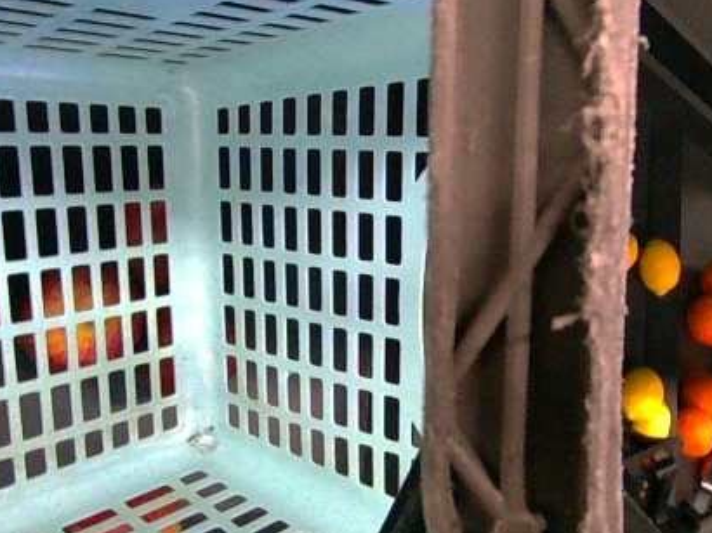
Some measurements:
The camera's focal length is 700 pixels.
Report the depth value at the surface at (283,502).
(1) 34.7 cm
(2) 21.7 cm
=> 1
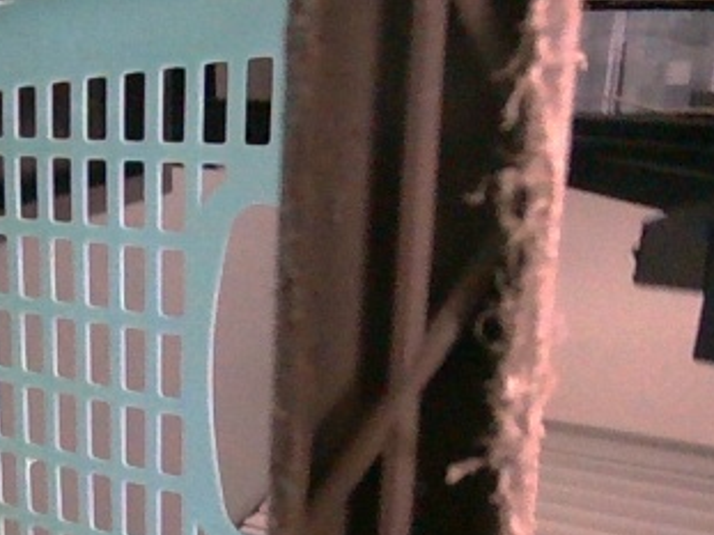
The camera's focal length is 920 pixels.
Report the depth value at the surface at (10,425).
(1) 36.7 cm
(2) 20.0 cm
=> 1
